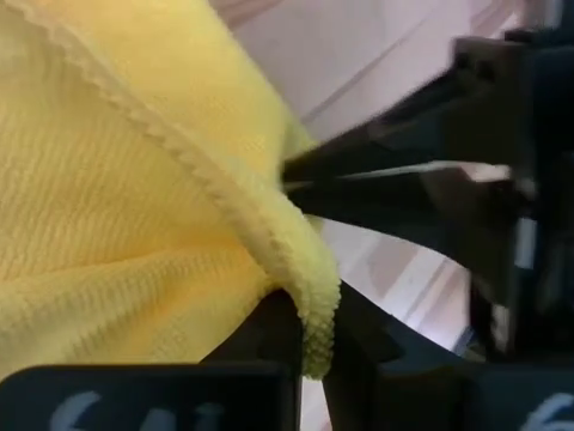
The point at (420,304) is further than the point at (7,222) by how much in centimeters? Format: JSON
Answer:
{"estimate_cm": 18.8}
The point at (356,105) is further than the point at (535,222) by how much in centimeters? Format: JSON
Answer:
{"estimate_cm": 6.6}
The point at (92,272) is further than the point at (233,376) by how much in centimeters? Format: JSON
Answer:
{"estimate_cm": 7.9}
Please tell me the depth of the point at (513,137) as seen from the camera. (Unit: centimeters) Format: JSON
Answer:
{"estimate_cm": 10.8}
